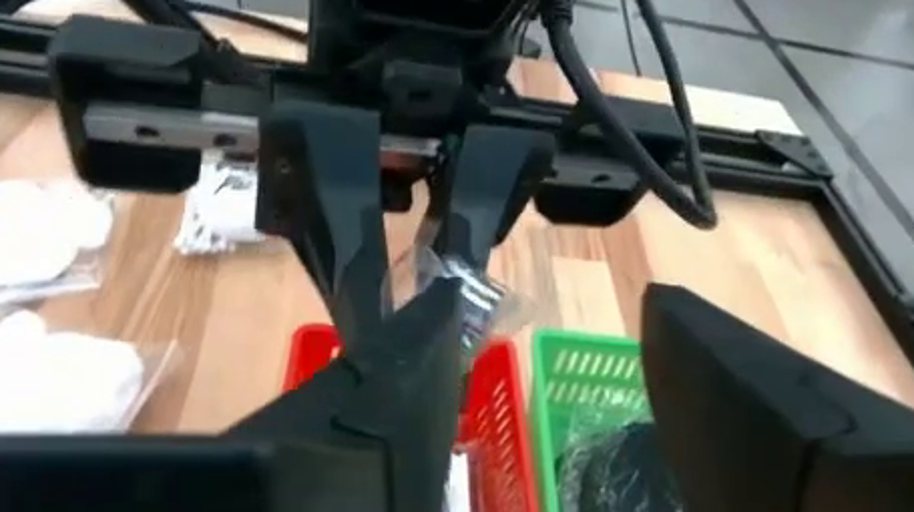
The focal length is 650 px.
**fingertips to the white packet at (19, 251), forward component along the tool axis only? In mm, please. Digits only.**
229

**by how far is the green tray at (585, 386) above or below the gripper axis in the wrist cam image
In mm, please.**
down: 181

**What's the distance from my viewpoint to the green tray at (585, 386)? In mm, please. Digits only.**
373

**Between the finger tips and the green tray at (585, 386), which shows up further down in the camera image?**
the green tray at (585, 386)

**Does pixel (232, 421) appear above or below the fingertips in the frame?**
below

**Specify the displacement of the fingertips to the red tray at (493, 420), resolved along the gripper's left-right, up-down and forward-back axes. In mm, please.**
left: 10; down: 178; forward: 183

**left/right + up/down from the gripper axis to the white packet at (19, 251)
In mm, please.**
left: 276; down: 103

